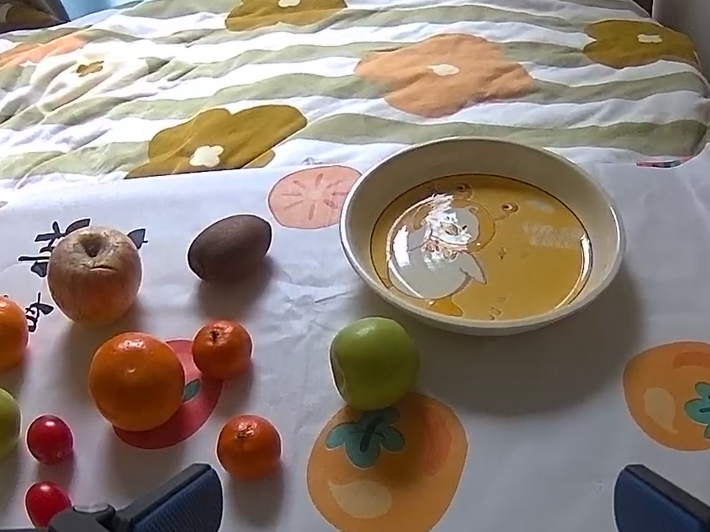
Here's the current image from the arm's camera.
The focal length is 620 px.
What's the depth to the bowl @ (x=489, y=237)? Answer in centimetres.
about 45.9 centimetres

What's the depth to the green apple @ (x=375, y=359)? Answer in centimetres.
about 34.9 centimetres

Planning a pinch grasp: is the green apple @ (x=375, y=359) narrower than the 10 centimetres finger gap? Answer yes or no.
yes

